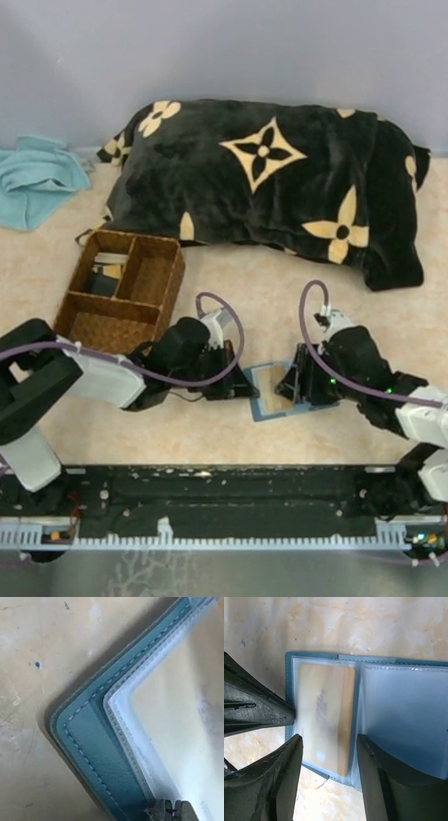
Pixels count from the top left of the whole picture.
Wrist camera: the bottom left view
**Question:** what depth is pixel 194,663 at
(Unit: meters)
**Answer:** 0.143 meters or so.

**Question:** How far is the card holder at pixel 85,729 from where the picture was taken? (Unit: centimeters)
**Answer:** About 12.2 centimeters.

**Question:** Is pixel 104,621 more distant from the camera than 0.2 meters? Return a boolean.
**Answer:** False

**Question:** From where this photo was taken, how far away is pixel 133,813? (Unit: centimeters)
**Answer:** I'd say 13.8 centimeters.

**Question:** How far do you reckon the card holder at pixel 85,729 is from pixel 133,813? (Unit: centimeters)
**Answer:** Around 3.5 centimeters.

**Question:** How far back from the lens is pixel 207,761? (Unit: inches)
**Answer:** It's roughly 6.1 inches from the lens.

